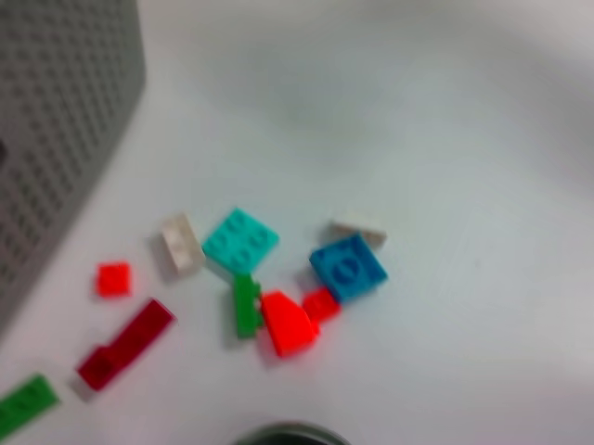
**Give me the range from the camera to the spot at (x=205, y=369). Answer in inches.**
Maybe 11.1 inches.

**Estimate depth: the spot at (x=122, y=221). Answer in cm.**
Somewhere near 32.0 centimetres.

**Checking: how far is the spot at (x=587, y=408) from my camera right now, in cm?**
Estimated at 28.8 centimetres.

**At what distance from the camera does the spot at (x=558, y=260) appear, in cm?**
I'd say 32.7 centimetres.

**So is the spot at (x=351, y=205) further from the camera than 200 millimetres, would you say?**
yes

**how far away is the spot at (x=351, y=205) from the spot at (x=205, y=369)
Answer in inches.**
Looks like 5.0 inches.

